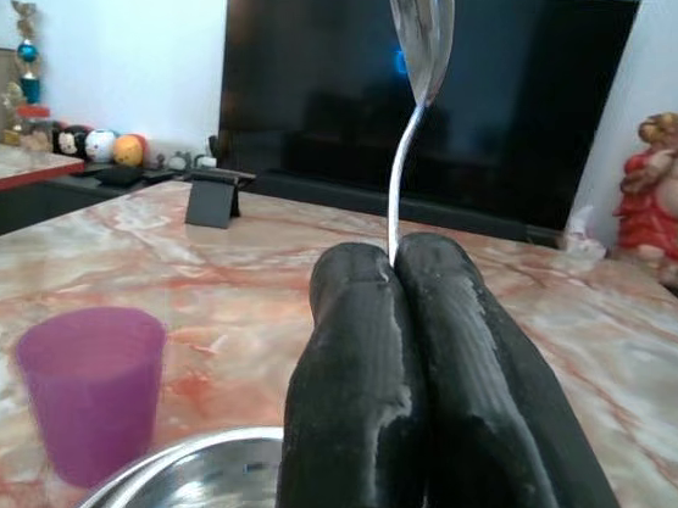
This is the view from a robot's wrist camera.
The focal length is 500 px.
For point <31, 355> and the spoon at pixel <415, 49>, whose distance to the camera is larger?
Point <31, 355>
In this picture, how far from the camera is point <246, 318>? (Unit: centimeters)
Approx. 47 cm
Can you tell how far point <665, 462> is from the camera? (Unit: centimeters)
Approx. 36 cm
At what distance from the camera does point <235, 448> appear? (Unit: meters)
Approx. 0.25 m
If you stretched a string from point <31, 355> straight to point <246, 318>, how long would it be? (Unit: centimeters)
Approx. 23 cm
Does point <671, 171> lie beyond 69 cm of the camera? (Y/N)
Y
